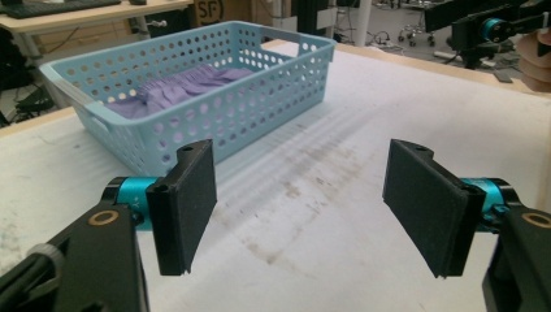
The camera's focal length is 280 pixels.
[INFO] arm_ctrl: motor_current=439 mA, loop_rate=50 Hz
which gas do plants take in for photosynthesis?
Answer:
Carbon dioxide
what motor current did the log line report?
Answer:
The log reported a motor current of 439 mA.
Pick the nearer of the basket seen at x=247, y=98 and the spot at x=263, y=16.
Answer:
the basket seen at x=247, y=98
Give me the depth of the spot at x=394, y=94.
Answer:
43.8 cm
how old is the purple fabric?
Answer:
I can't tell its age from the photo.
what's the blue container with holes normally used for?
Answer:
Holding laundry or small items
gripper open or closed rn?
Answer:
The gripper is open.
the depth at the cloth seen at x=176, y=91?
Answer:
37.7 cm
